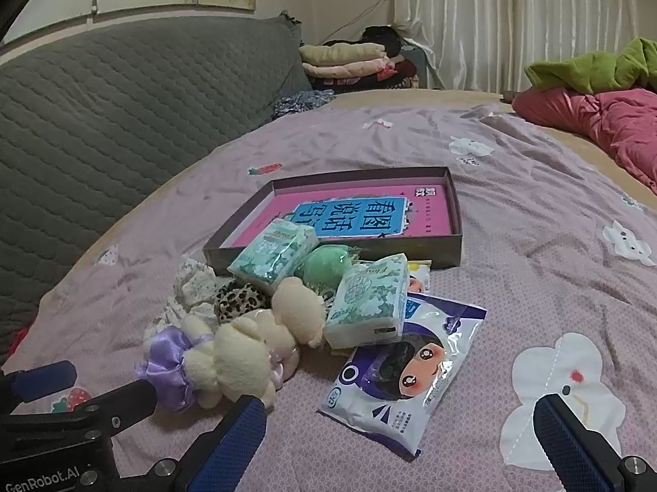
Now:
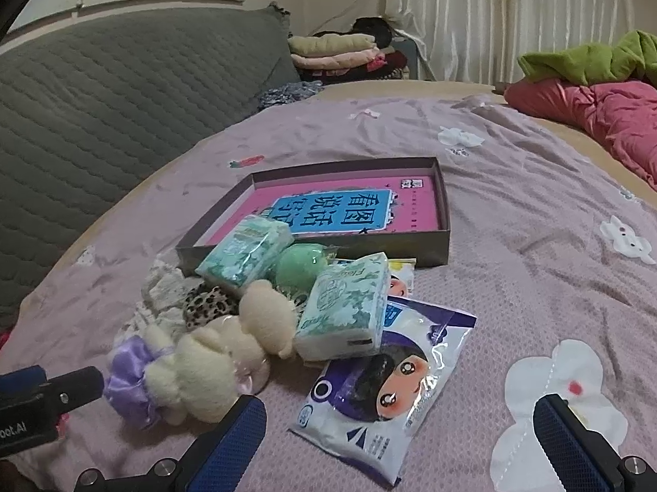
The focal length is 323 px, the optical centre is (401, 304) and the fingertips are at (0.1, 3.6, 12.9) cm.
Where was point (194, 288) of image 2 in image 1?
[225, 285]
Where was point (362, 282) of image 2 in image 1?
[386, 278]
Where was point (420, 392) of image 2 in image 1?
[438, 374]
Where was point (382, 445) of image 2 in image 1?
[405, 420]
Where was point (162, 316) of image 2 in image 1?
[195, 310]
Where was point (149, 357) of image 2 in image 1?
[188, 344]
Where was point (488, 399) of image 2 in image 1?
[498, 383]
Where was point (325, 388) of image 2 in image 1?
[352, 372]
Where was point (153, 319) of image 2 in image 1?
[185, 313]
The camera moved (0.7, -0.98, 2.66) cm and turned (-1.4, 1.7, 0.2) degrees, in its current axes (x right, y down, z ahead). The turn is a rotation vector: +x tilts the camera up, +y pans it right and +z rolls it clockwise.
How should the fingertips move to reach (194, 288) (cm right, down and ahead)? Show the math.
Same point in image 1: (225, 285)
Lens distortion: too large to triangulate
Estimated depth ≈ 24.4 cm
Right of the camera ≈ -18.5 cm
Down from the camera ≈ -1.4 cm
From the fingertips = (right, down, depth) - fingertips = (-18.5, -1.4, 24.4) - (0.1, 3.6, 12.9) = (-18.6, -5.0, 11.5) cm
Between the fingers? no
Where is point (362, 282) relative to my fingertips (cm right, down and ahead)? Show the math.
Same point in image 1: (386, 278)
Lens distortion: small
With the camera's turn undone = (386, 278) rotated by (1.4, -1.7, -0.2) degrees = (376, 270)
Disparity in x = 376 - 362 = 14 px
Pixels from centre = 376 - 401 = -25 px
Depth = (focal length · move right - pixels from centre · move ahead) / disparity = (323 · 0.7 - (-25) · 2.66) / 14 = (226.1 - (-66.5)) / 14 = 292.6 / 14 = 20.9 cm
Right of the camera = (x - centre x) · depth / focal length = (362 - 401) · 20.9 / 323 = -2.5 cm
Down from the camera = (y - centre y) · depth / focal length = (282 - 304) · 20.9 / 323 = -1.4 cm
From the fingertips = (right, down, depth) - fingertips = (-2.5, -1.4, 20.9) - (0.1, 3.6, 12.9) = (-2.6, -5.0, 8.0) cm
Between the fingers? no
